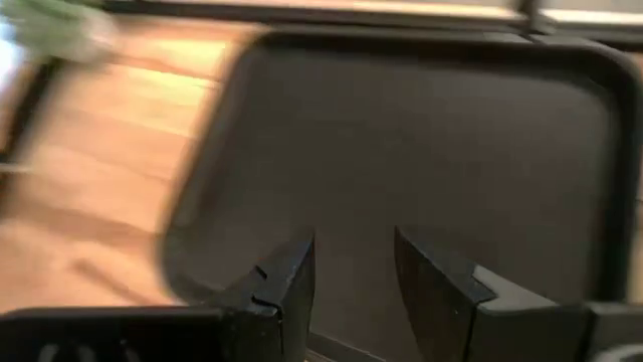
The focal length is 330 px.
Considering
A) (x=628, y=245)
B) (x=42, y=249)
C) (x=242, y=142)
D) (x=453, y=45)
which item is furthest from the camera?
(x=42, y=249)

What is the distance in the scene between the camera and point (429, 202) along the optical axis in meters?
0.329

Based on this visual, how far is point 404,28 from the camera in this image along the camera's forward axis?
376mm

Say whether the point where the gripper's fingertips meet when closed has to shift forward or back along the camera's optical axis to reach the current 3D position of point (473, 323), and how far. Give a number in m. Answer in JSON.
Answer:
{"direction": "back", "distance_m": 0.049}

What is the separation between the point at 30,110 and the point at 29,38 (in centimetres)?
16.0

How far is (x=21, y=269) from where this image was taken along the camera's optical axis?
18.87 inches

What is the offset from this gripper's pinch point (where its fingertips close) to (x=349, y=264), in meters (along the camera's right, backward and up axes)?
(0.012, -0.227, -0.068)

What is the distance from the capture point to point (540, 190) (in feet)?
0.993

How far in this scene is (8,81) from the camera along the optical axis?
598 millimetres

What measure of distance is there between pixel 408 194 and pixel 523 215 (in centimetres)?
10.7

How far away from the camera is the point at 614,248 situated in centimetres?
27.4

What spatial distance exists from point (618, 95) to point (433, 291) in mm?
355

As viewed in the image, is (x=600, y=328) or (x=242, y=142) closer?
(x=600, y=328)

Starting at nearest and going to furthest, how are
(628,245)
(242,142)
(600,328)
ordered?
1. (600,328)
2. (628,245)
3. (242,142)

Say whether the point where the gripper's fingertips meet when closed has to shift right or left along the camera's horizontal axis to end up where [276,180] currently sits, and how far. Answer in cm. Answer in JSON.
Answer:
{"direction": "left", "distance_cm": 7.1}

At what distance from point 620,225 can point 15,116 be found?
86.5cm

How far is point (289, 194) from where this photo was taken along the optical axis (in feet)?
1.241

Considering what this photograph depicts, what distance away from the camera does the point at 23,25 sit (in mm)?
454

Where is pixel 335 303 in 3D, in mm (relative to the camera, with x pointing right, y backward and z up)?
(8, -330, -123)

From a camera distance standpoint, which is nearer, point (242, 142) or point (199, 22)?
point (242, 142)

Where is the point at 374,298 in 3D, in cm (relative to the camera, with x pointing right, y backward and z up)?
(4.6, -32.0, -11.5)

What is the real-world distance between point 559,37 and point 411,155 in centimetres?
18.3

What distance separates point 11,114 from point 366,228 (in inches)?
25.99

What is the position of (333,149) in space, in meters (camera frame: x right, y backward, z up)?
(0.006, -0.378, 0.037)

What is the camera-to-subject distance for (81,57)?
0.533 metres

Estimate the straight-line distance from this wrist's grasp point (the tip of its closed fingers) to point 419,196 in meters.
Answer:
0.240

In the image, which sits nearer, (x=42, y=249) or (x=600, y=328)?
(x=600, y=328)
